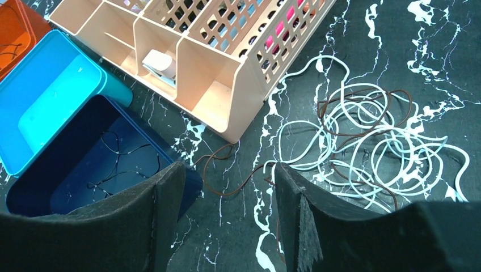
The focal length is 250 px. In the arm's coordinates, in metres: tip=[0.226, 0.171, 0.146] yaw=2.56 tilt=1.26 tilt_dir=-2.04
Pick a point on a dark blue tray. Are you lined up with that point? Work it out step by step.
Dark blue tray: at (50, 191)
Where the gripper would land, going straight down: (271, 196)
Gap right in the image: about -0.320 m
Gap up in the image: about 0.021 m
Image right, in the arm's axes = (cos(yaw), sin(yaw)) = (cos(2.56), sin(2.56)) = (-0.836, 0.549)
Image up, in the arm's axes = (-sin(yaw), cos(yaw)) = (-0.549, -0.836)
Move = gap right * image right + gap up * image up = -0.320 * (-0.836, 0.549) + 0.021 * (-0.549, -0.836) = (0.256, -0.193) m
Target = tip + move = (0.226, 0.171) + (0.256, -0.193) = (0.482, -0.022) m
Length of the move = sqrt(0.256^2 + (-0.193)^2) = 0.321 m
Lined up (within 0.02 m)? 0.321 >= 0.02, so no
